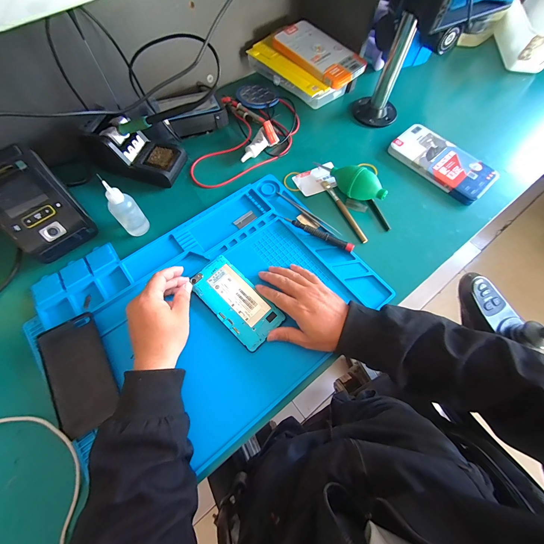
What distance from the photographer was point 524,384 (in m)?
0.258

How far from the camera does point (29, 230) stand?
35.7 cm

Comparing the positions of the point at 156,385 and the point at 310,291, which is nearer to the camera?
the point at 156,385

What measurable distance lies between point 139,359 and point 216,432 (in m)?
0.130

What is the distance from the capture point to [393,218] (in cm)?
45.4

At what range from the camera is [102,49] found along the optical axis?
1.368ft

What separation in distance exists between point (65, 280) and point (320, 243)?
15.39 inches

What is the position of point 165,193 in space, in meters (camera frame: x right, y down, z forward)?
(-0.189, -0.139, 0.465)

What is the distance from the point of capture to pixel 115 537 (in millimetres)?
224

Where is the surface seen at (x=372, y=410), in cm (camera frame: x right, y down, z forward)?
(19.8, 27.2, 51.5)

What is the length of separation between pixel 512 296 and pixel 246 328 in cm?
141.1

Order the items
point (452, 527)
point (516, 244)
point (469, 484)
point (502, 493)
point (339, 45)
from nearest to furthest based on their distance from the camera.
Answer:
point (452, 527) < point (469, 484) < point (502, 493) < point (339, 45) < point (516, 244)

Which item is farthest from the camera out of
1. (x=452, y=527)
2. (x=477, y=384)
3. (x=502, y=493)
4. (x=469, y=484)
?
(x=502, y=493)

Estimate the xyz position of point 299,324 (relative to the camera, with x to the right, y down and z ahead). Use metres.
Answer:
(0.036, 0.068, 0.342)

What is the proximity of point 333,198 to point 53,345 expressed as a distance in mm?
471

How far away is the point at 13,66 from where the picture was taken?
37.3cm

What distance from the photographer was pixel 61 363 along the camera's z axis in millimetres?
335

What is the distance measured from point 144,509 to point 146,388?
10.1cm

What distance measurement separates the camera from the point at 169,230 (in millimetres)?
444

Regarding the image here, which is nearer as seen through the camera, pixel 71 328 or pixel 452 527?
pixel 452 527

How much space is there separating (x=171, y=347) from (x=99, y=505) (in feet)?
0.478

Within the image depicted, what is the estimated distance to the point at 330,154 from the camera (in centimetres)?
52.5

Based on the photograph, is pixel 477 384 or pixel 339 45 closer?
pixel 477 384
